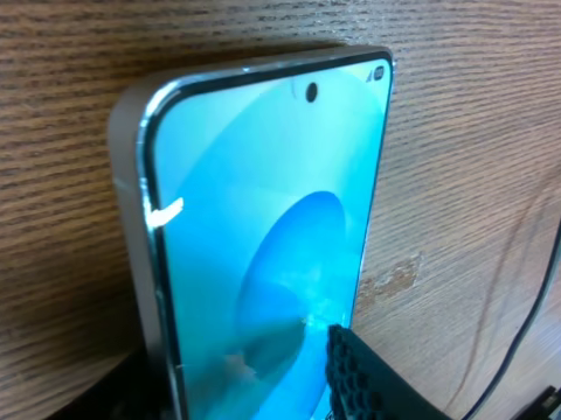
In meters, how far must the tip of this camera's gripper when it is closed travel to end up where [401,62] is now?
0.083

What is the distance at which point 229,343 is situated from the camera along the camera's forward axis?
7.3cm

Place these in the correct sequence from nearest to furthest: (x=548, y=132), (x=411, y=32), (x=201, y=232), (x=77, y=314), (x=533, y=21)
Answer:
(x=201, y=232), (x=77, y=314), (x=411, y=32), (x=533, y=21), (x=548, y=132)

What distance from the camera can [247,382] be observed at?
0.272ft

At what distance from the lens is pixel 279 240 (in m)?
0.074

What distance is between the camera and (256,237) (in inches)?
2.68

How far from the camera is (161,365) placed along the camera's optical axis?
0.212 ft

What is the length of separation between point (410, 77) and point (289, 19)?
4.5 centimetres

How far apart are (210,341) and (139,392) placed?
0.048 ft

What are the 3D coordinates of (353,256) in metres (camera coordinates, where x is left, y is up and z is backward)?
(-0.019, -0.012, -0.100)

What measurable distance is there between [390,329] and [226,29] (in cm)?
14.1

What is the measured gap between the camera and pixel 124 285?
8.2 centimetres

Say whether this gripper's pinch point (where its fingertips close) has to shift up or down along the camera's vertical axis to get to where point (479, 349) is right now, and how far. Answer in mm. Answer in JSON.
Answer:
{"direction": "down", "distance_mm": 58}

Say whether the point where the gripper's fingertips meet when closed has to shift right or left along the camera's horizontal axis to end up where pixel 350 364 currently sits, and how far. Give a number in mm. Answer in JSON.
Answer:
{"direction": "right", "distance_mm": 21}

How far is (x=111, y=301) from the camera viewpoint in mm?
81

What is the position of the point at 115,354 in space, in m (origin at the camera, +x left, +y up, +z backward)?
(0.040, -0.034, -0.088)

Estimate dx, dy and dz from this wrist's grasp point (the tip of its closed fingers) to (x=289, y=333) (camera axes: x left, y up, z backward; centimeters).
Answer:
(-0.8, 0.5, 0.6)

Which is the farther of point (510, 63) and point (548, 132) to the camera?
point (548, 132)

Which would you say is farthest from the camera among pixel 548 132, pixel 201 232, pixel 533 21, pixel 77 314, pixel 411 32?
pixel 548 132

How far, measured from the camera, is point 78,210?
69 millimetres

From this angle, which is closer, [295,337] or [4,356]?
[4,356]

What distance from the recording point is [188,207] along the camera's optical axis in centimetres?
5.4

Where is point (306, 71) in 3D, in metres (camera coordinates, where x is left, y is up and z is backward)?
(-0.004, 0.023, -0.064)

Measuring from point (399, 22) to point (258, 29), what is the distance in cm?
4.1

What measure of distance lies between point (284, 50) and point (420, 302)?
0.436 ft

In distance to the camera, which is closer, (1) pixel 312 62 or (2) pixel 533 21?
(1) pixel 312 62

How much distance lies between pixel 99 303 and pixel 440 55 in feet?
0.364
